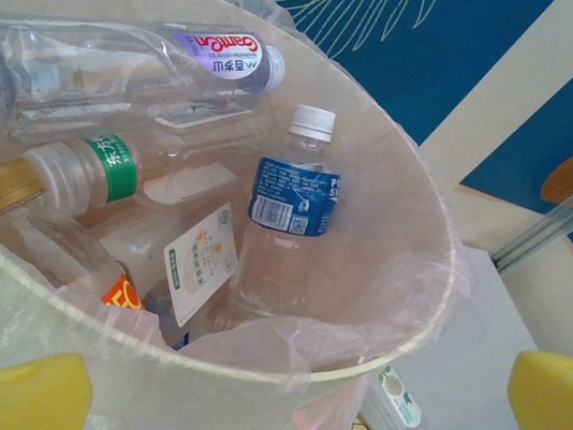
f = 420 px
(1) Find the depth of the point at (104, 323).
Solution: The camera is 11.4cm from the point at (104, 323).
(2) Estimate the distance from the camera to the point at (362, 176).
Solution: I'd estimate 30.9cm.
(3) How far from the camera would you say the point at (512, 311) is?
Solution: Somewhere near 78.1cm.
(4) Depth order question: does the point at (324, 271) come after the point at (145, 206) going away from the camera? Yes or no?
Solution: Yes
